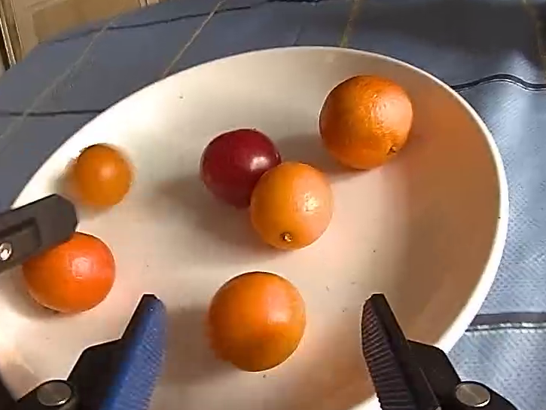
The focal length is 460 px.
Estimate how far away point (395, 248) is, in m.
0.196
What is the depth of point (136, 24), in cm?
51.9
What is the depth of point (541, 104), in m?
0.244
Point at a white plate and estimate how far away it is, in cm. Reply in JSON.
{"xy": [452, 218], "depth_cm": 18.3}
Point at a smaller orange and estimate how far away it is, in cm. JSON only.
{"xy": [99, 174], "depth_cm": 24.4}
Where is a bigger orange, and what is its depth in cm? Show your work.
Pixel: (367, 121)
Opposite edges: (328, 151), (404, 89)
Size in the image = √((404 - 328)² + (151 - 89)²) = 98 px
True size ≈ 4.8 cm
Depth = focal length × true size / size in the image = 460 × 4.8 / 98 = 22.5 cm
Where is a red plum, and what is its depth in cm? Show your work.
Pixel: (239, 166)
Opposite edges: (213, 194), (260, 131)
Size in the image = √((260 - 213)² + (194 - 131)²) = 79 px
True size ≈ 3.8 cm
Depth = focal length × true size / size in the image = 460 × 3.8 / 79 = 22.1 cm
